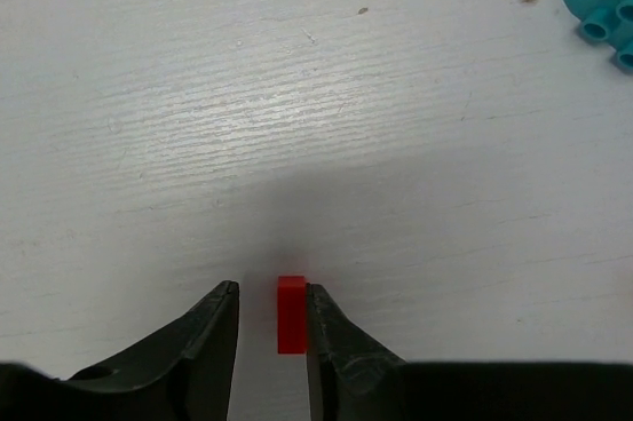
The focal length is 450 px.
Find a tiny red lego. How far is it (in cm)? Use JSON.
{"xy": [292, 316], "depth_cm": 15.9}
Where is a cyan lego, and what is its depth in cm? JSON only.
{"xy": [622, 14], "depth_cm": 13.1}
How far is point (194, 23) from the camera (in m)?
0.15
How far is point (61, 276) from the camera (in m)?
0.17
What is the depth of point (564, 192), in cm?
15.9
